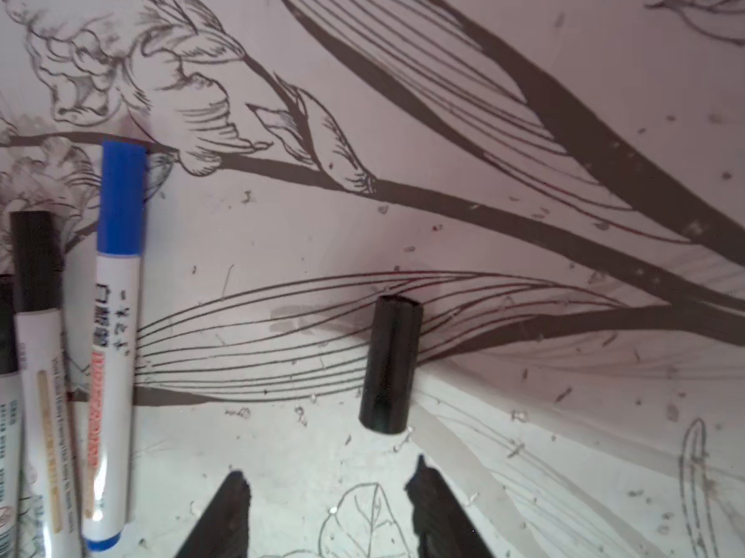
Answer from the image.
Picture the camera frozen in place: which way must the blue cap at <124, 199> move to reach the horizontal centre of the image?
Right.
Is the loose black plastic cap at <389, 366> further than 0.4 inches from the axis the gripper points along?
Yes.
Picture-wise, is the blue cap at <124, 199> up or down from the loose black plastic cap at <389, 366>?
Up.
